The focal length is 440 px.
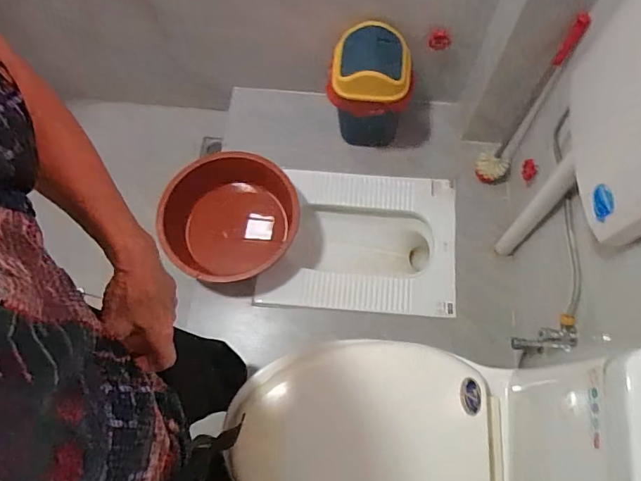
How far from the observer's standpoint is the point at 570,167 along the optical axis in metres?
0.908

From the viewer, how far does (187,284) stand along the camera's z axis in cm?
128.9

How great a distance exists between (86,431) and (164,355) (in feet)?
0.549

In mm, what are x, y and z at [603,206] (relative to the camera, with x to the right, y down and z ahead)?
(472, -56, 703)

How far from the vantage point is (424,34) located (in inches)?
49.40

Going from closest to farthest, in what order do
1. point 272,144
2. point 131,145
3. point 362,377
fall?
point 362,377
point 131,145
point 272,144

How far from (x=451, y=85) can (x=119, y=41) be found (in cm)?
101.8

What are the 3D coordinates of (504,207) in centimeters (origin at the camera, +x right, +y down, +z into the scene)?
(57.3, -10.2, 133.7)

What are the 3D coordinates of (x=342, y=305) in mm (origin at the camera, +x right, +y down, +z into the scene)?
(67, 187, 1273)

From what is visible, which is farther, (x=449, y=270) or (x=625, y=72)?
(x=449, y=270)

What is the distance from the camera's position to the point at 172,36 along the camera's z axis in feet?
4.634

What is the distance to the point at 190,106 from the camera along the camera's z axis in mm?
1643

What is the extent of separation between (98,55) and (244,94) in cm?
44.9

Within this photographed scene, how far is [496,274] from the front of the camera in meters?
1.260

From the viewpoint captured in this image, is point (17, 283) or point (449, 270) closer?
point (17, 283)

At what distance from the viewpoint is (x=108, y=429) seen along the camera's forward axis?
291 mm

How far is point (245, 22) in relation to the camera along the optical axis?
1356 millimetres

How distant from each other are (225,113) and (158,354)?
1.323 m

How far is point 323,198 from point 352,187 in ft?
0.327

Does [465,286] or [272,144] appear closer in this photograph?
[465,286]

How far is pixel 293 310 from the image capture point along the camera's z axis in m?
1.279

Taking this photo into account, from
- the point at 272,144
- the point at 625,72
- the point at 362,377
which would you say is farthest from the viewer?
the point at 272,144

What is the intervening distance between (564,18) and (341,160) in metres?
0.755
